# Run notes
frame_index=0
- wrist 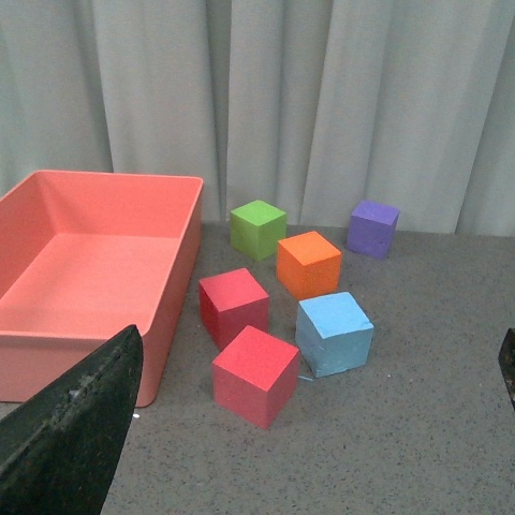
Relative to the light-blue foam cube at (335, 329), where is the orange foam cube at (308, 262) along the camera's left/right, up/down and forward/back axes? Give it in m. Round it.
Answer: 0.02 m left, then 0.07 m up, then 0.10 m forward.
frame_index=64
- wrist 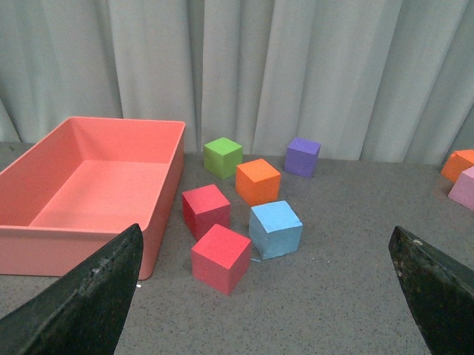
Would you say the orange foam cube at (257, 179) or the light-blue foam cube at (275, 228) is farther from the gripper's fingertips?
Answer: The orange foam cube.
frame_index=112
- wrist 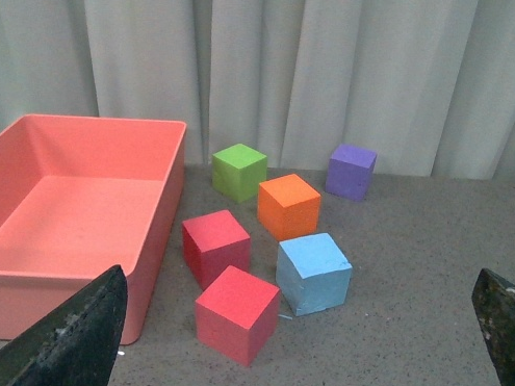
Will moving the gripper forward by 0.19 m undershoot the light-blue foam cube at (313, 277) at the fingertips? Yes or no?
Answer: Yes.
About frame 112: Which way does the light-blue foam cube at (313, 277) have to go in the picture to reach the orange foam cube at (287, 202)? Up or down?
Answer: Up.
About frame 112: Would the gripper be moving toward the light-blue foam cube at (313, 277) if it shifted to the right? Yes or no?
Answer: Yes.
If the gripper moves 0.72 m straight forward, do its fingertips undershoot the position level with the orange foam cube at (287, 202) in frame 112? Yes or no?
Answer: No.
